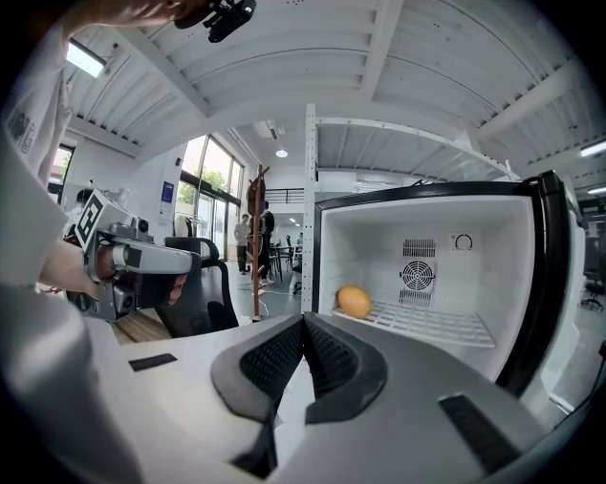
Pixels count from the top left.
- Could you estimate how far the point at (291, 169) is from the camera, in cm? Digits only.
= 585.9
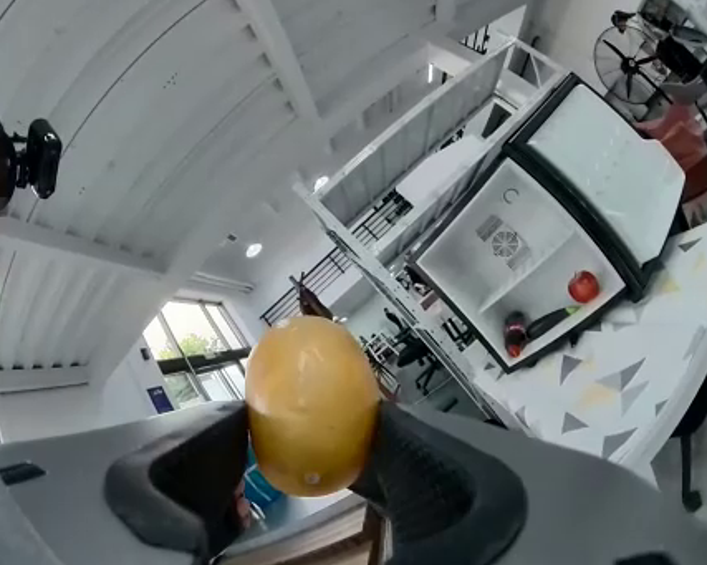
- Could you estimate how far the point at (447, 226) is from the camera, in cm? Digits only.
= 66.1
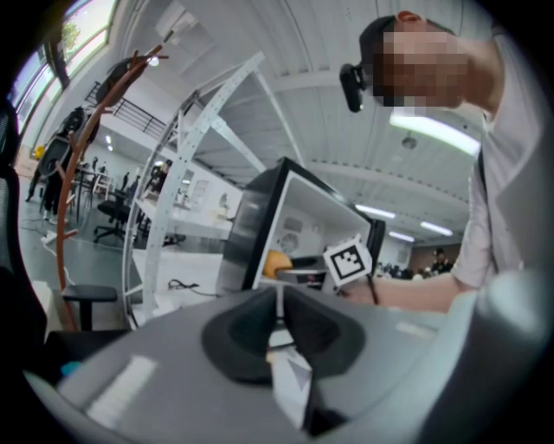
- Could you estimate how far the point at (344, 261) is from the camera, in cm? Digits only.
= 20.6
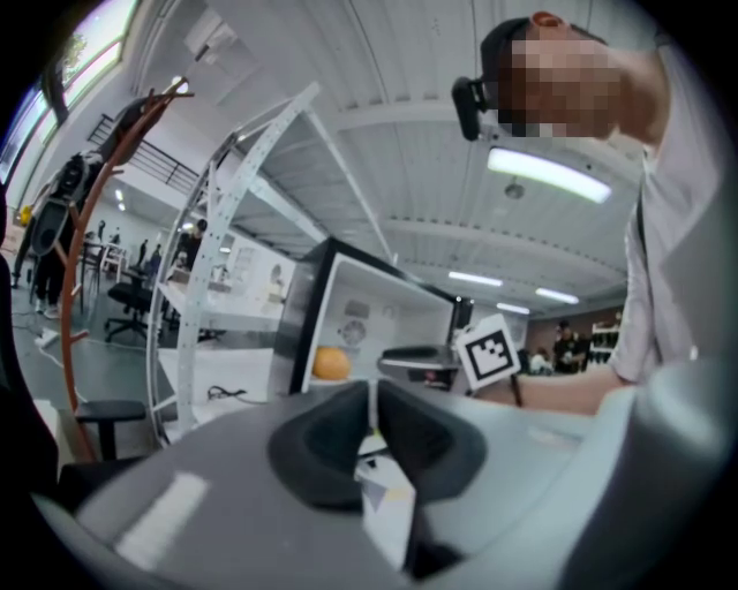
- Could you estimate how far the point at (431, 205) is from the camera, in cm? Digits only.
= 230.2
